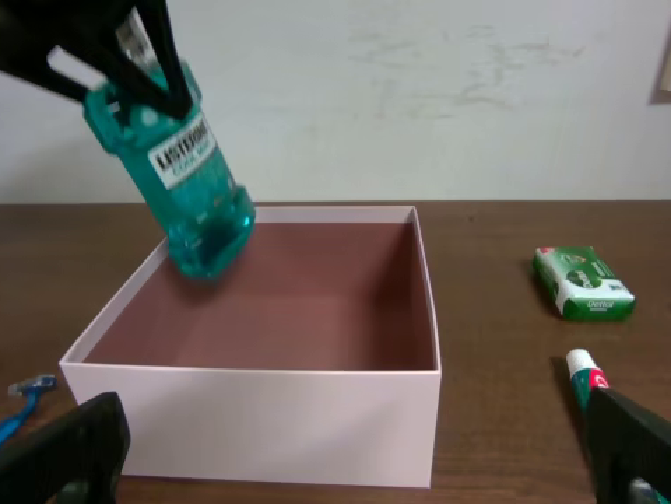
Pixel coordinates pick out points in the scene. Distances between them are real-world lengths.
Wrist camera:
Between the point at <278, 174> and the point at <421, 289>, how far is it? 38.2 centimeters
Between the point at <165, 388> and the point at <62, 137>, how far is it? 54.2 centimeters
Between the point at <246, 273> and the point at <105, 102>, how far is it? 20.4 centimeters
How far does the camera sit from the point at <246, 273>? 42.3 centimeters
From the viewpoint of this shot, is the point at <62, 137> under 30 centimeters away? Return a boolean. false
